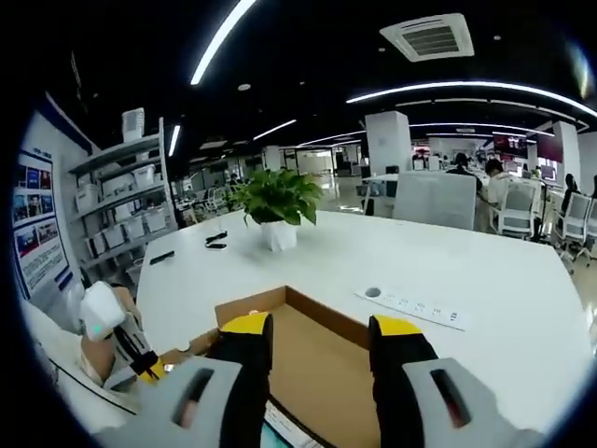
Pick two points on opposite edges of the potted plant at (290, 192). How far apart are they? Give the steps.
Real span ≈ 26.2 cm
Edge pixels: (258, 223), (309, 176)
Apparent span = √((309 − 258)² + (223 − 176)²) = 69 px
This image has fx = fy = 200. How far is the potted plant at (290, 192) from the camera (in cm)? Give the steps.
Distance = focal length × real span ÷ apparent span = 200 × 26.2 ÷ 69 = 75.9 cm
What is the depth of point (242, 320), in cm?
9.3
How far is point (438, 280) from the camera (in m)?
0.446
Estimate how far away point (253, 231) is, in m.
1.078
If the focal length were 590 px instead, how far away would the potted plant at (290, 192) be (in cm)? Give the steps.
Distance = focal length × real span ÷ apparent span = 590 × 26.2 ÷ 69 = 224.0 cm
